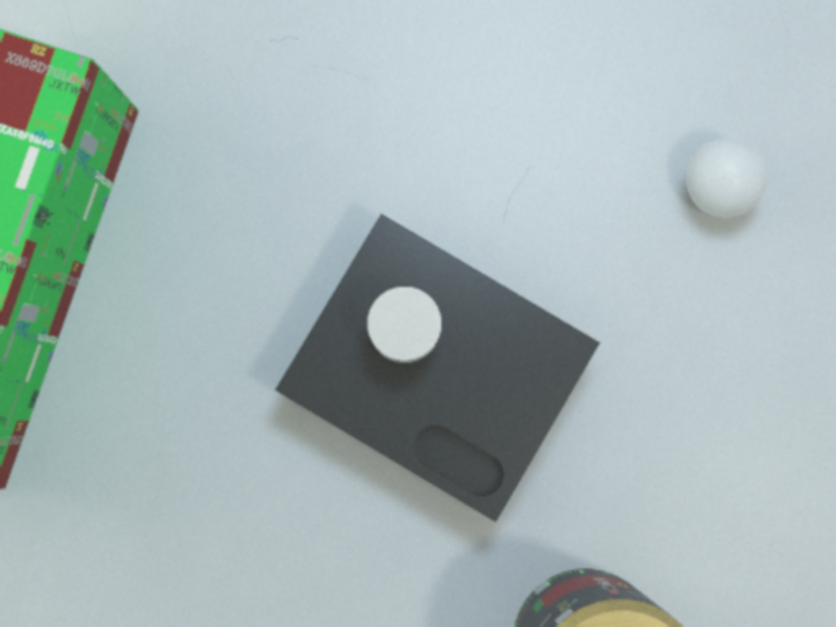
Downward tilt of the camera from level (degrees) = 85
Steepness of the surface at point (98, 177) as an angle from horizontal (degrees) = 90
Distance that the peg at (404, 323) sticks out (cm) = 3.1
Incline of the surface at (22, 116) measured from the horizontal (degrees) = 0
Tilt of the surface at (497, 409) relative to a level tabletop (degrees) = 0
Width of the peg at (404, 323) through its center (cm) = 3.4
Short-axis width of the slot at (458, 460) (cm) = 2.1
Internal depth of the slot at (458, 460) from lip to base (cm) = 0.7
